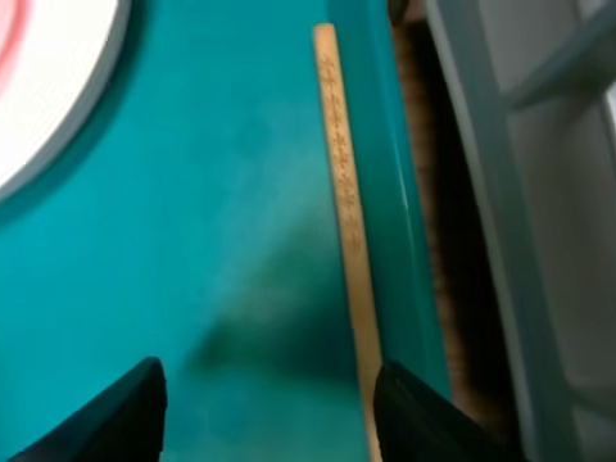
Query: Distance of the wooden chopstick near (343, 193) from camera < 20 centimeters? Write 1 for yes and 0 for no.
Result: 1
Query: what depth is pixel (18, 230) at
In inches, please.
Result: About 5.5 inches
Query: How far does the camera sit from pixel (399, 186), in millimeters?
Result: About 121 millimeters
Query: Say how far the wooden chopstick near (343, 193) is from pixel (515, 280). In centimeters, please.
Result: About 5.7 centimeters
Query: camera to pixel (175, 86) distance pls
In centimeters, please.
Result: About 14.1 centimeters
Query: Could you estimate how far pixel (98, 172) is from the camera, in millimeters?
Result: About 140 millimeters
